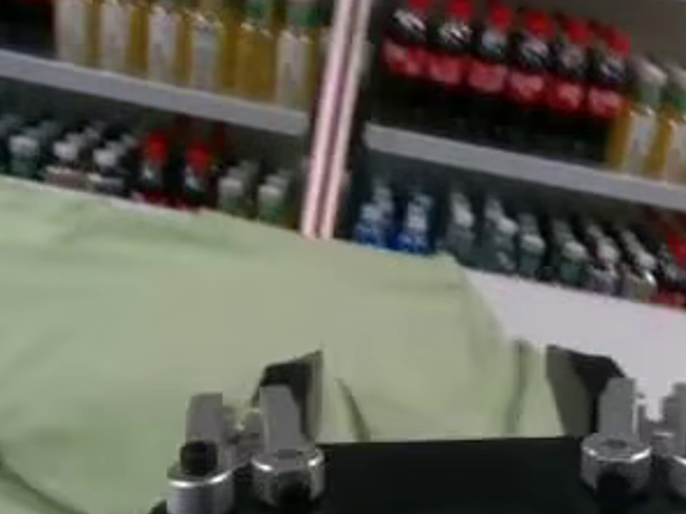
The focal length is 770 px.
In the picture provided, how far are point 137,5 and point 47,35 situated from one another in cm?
17.0

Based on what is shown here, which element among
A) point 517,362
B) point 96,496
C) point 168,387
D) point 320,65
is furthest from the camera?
point 320,65

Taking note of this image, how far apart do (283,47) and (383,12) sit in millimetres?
199

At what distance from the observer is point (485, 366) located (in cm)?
41.1

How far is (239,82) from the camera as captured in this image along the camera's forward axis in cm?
137.5

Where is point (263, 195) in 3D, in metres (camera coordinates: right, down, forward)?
(-0.137, -0.110, 1.411)

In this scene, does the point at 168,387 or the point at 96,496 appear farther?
the point at 168,387

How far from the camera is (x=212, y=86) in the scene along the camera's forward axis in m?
1.37

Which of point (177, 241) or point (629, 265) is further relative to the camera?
point (629, 265)

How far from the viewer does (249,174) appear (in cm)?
148.3

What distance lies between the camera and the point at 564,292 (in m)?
0.54

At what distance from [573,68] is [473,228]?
343 mm

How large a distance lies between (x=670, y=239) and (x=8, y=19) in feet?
4.14

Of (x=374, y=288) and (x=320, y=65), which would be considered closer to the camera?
(x=374, y=288)

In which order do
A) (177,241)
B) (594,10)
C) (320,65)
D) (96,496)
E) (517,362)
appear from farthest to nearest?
(594,10) > (320,65) > (177,241) > (517,362) > (96,496)

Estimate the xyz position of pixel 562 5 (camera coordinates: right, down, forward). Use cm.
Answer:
(45.4, -52.1, 154.1)

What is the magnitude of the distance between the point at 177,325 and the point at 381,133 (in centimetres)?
95.8

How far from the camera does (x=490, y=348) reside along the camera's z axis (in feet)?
1.41

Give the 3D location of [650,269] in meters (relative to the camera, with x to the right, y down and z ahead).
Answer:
(0.579, 0.024, 1.383)

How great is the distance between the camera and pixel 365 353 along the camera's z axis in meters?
0.41

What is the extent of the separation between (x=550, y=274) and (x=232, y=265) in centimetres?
101.9

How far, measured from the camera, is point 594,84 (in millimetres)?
1313

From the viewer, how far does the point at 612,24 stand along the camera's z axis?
5.094 ft
